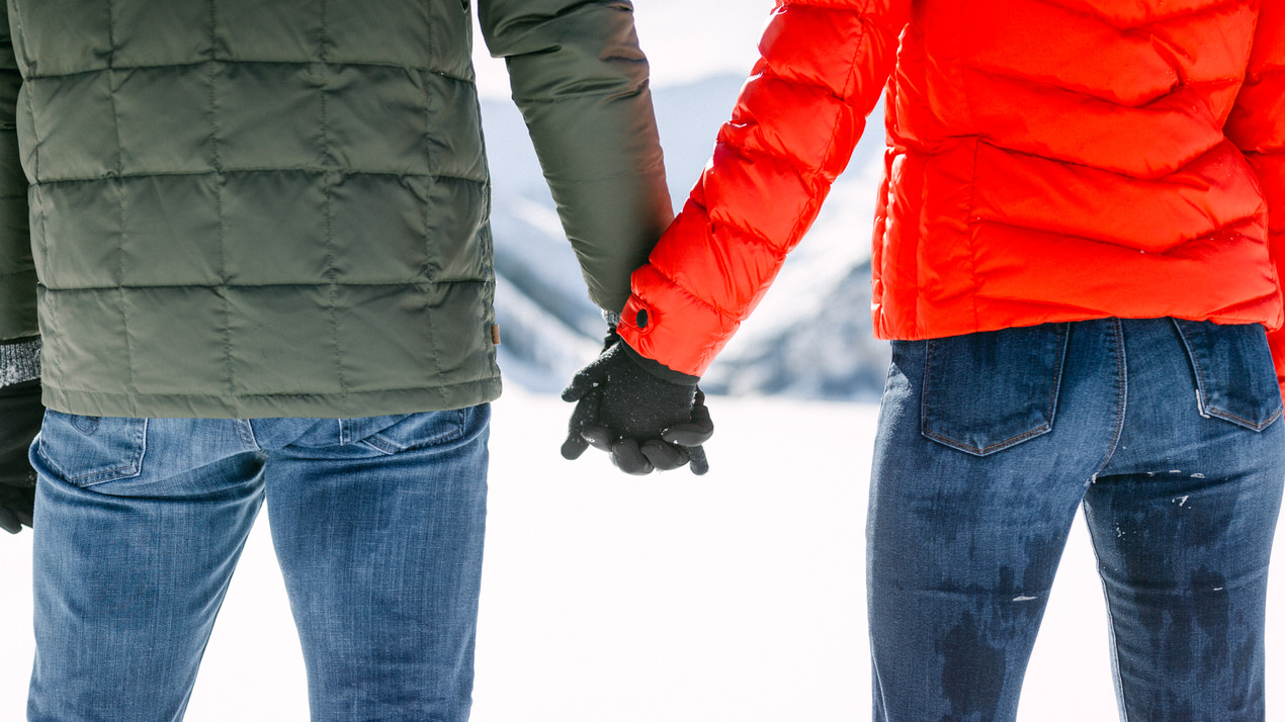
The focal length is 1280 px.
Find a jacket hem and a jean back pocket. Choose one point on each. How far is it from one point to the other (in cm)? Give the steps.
Jacket hem: pixel (272, 403), depth ≈ 124.0 cm
Jean back pocket: pixel (992, 387), depth ≈ 120.9 cm
Gap across the image ≈ 68.7 cm
Depth gap = 124.0 − 120.9 = 3.1 cm
Straight-line distance = √(gap across the image² + depth gap²) = √(68.7² + 3.1²) = 68.8 cm
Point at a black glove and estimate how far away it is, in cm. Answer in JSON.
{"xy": [5, 452], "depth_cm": 150.8}
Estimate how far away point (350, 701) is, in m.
1.272
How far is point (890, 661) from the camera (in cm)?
126.8
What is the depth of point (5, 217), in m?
1.413
